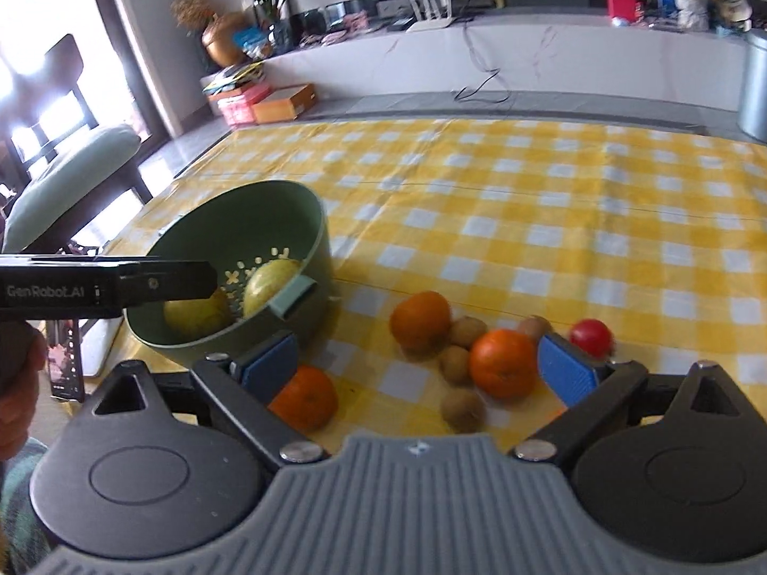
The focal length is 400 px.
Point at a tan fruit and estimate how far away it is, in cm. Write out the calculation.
Position in the image: (465, 331)
Edges: (453, 343), (477, 319)
Size in pixels = √((477 − 453)² + (343 − 319)²) = 34 px
Actual size ≈ 2.3 cm
Distance = focal length × actual size ÷ size in pixels = 400 × 2.3 ÷ 34 = 27.1 cm
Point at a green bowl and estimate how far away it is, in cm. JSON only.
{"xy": [246, 225], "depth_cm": 37.8}
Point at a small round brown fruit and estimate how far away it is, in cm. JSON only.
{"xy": [462, 408], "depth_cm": 22.1}
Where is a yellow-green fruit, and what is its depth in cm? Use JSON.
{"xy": [273, 276], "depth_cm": 28.1}
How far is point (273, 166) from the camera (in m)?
0.570
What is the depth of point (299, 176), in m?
0.523
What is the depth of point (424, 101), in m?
1.693
